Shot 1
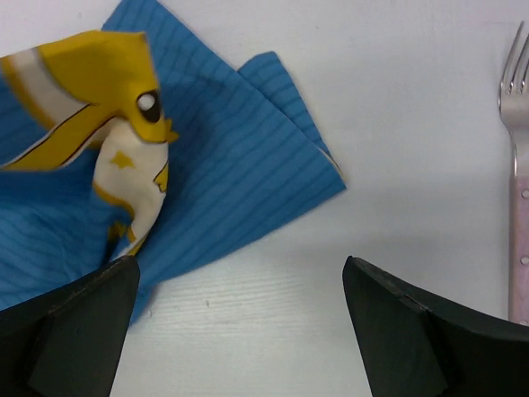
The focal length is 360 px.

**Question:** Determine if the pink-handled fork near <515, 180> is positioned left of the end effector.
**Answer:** No.

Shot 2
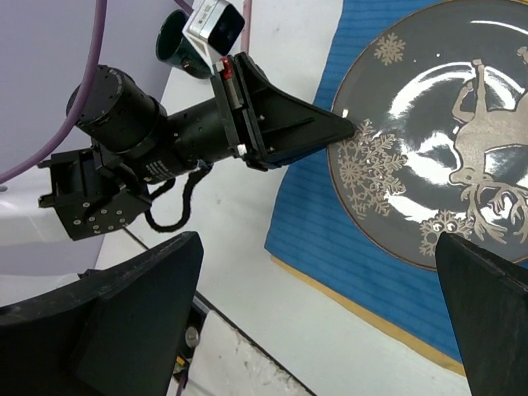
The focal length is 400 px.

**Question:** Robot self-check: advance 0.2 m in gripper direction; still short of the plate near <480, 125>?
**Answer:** No.

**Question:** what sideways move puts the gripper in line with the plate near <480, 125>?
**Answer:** Right 0.122 m.

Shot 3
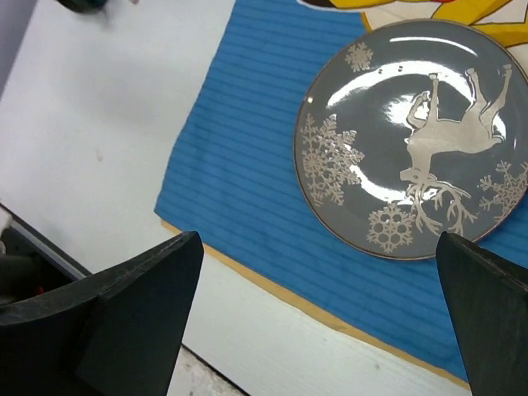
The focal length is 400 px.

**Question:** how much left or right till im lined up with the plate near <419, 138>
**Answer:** Right 0.090 m.

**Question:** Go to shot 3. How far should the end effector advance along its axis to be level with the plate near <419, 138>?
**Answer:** 0.177 m.

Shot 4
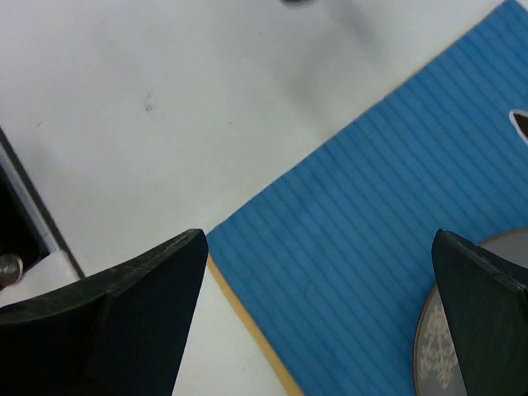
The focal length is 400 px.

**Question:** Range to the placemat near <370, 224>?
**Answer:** 0.338 m.

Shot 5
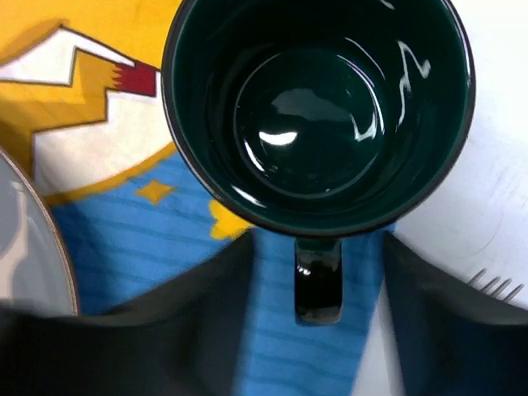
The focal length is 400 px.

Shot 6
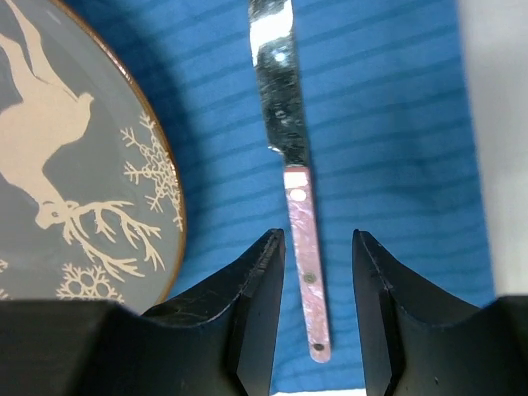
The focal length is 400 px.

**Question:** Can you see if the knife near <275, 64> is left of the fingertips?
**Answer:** Yes.

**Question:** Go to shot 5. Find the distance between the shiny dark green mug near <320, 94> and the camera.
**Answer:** 0.159 m.

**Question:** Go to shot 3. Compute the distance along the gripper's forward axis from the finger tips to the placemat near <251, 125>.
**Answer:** 0.247 m.

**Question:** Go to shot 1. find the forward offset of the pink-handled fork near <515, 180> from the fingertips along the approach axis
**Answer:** 0.096 m.

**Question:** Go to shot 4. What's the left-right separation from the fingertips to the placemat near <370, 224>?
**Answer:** Right 0.045 m.

